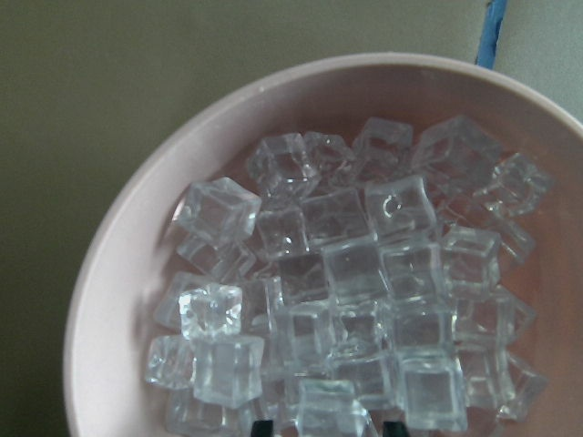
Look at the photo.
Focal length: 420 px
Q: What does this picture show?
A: A pale pink bowl filled with clear cubes that look like ice, seen from above.
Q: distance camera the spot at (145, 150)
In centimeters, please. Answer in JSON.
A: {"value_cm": 22.0}
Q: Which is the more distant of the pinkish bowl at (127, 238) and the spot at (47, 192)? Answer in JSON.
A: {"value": "spot at (47, 192)"}
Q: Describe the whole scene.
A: A round, pale pink bowl sits on a dull grey surface and holds a pile of clear, ice-like cubes. A thin blue strip is visible on the surface beyond the bowl at the upper right, and two small dark tips show at the bottom edge of the picture. The lighting is dim, and the left side is darker than the right.
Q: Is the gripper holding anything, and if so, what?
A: Nothing that can be seen
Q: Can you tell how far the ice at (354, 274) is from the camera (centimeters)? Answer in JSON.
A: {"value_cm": 17.0}
